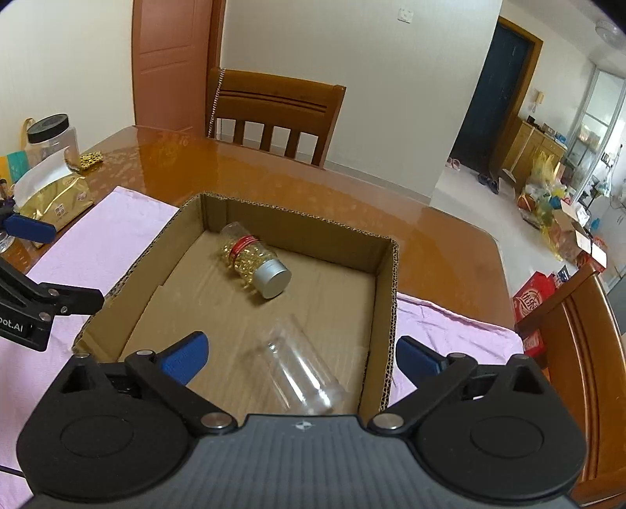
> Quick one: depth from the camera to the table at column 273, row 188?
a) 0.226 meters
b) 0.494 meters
b)
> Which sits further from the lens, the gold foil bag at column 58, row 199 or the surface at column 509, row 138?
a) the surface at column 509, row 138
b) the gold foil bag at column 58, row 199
a)
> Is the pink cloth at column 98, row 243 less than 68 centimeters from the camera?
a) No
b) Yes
b)
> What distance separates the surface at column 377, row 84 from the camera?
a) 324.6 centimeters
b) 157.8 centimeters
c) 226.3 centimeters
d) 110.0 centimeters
b)
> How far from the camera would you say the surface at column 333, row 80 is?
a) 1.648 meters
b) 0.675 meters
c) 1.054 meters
a)
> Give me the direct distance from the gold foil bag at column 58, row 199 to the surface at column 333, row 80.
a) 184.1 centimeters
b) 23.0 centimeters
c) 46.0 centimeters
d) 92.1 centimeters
a)
